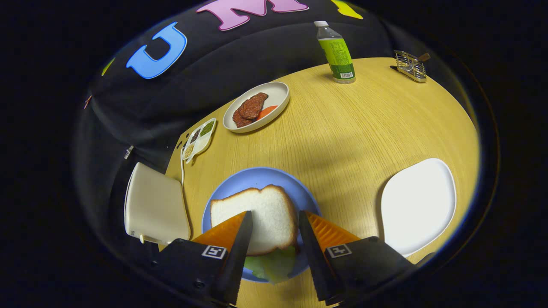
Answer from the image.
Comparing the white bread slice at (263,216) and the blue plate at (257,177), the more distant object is the blue plate.
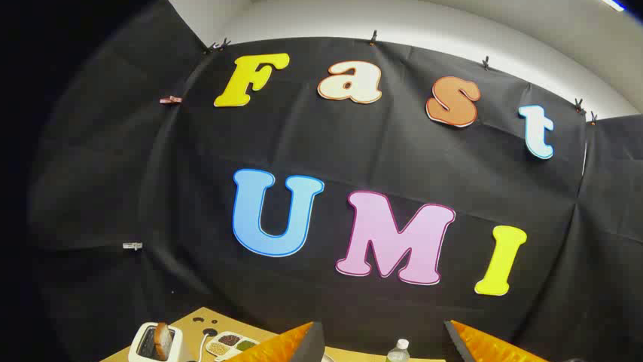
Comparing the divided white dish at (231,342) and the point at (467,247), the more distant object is the point at (467,247).
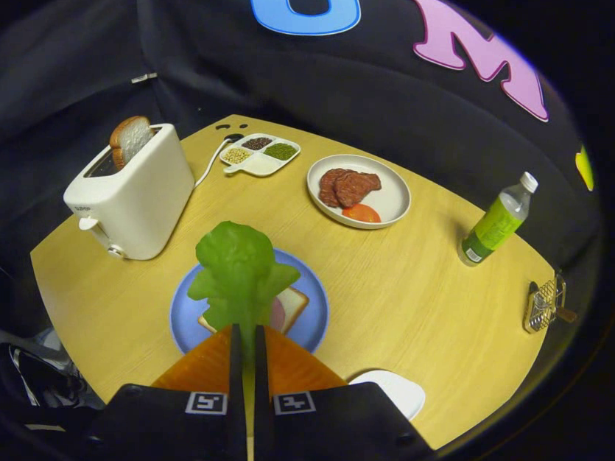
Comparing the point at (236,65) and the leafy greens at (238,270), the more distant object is the point at (236,65).
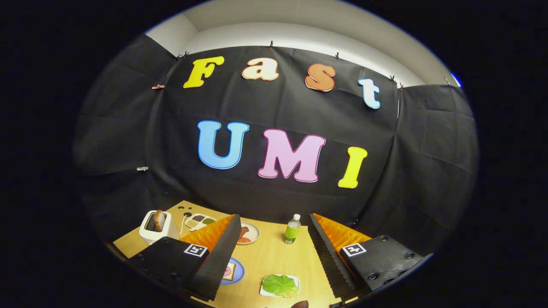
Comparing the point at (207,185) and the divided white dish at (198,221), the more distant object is the point at (207,185).
